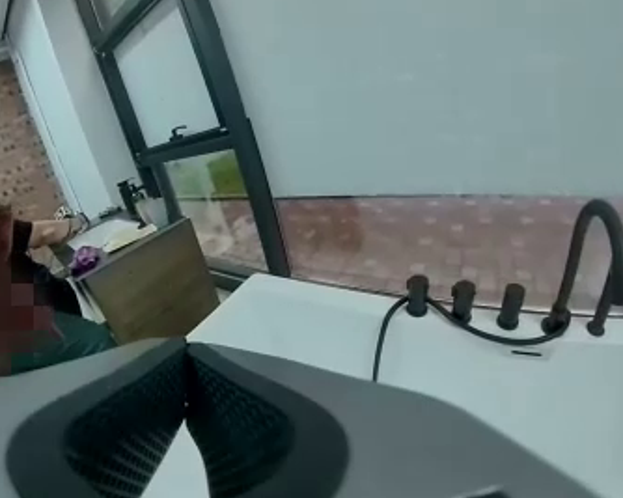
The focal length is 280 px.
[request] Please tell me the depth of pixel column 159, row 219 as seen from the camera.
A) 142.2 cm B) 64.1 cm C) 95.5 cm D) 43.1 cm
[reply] C
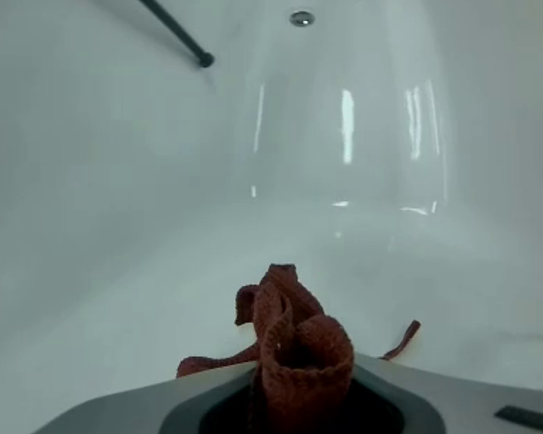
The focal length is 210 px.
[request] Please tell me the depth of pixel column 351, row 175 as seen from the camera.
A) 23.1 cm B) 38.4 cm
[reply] B
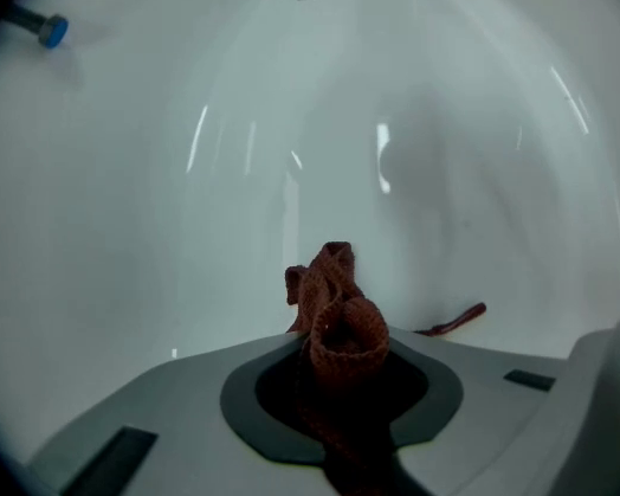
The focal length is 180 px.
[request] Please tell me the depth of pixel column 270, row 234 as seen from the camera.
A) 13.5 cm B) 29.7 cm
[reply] A
